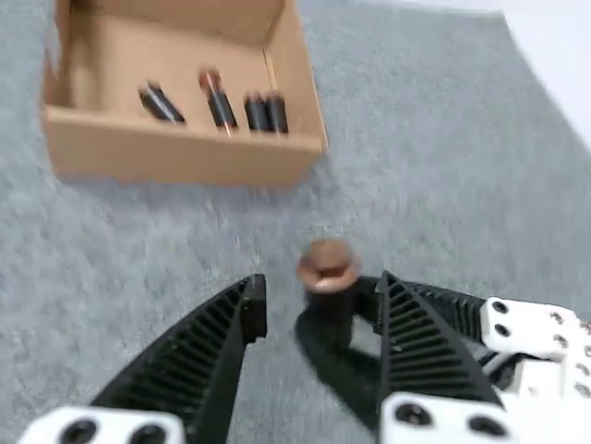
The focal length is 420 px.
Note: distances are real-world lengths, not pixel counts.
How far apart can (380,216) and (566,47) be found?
380mm

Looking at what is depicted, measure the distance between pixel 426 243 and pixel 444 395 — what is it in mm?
343

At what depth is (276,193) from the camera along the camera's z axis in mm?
385

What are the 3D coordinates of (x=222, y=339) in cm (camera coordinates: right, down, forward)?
(-1.5, 3.1, 10.5)

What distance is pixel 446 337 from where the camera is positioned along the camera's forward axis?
0.095m

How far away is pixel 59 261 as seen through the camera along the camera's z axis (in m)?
0.290

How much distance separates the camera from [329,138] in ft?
1.479

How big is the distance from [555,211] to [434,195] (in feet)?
0.537

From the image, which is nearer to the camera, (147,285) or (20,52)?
(147,285)

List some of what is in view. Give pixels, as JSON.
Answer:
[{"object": "sleeved bolt", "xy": [325, 278]}, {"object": "box", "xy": [176, 157]}]

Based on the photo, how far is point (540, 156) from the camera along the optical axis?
0.546 meters

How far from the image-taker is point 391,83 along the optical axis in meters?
0.543

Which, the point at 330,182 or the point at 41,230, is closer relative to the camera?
the point at 41,230

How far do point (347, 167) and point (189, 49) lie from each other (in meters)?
0.198

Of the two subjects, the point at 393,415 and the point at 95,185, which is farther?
the point at 95,185

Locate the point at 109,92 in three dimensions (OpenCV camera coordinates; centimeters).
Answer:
(-15.4, -10.9, 37.3)

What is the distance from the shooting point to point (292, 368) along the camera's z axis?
0.975 ft

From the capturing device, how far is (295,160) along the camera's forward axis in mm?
343
